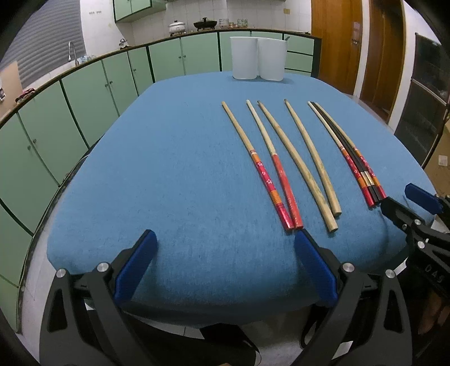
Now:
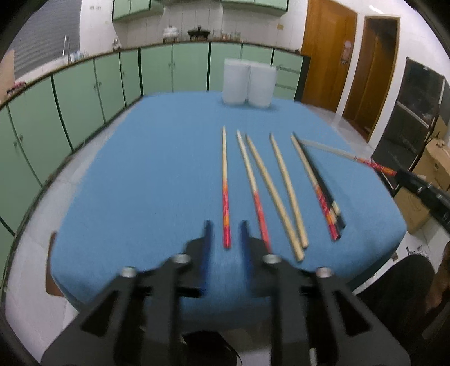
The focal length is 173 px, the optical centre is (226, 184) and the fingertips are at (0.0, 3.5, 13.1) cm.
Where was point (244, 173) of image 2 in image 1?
[259, 136]
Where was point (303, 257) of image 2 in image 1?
[336, 225]
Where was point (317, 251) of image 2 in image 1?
[351, 218]
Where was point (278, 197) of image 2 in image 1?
[300, 158]
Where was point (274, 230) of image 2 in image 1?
[299, 194]
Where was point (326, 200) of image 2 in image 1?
[355, 161]
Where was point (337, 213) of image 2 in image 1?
[370, 175]
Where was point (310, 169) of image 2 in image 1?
[332, 130]
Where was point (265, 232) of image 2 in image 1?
[291, 197]
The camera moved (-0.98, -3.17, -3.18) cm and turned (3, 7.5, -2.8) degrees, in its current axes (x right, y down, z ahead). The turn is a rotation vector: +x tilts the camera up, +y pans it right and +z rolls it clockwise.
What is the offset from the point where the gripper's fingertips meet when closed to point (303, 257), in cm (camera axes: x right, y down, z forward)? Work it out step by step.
Match in image 1: (336, 225)
Lens distortion: too large to triangulate
Depth by eye ≈ 14.6 cm
Right of the camera ≈ 7.6 cm
Down from the camera ≈ 7.1 cm
Offset = (right, down, depth) - fingertips = (7.6, 7.1, 14.6) - (0.0, 3.5, 13.1) = (7.6, 3.6, 1.5) cm
Between the fingers? no
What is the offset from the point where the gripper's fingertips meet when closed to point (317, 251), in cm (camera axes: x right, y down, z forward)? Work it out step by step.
Match in image 1: (351, 218)
Lens distortion: too large to triangulate
Depth by eye ≈ 15.7 cm
Right of the camera ≈ 9.8 cm
Down from the camera ≈ 7.1 cm
Offset = (right, down, depth) - fingertips = (9.8, 7.1, 15.7) - (0.0, 3.5, 13.1) = (9.8, 3.6, 2.6) cm
Between the fingers? no
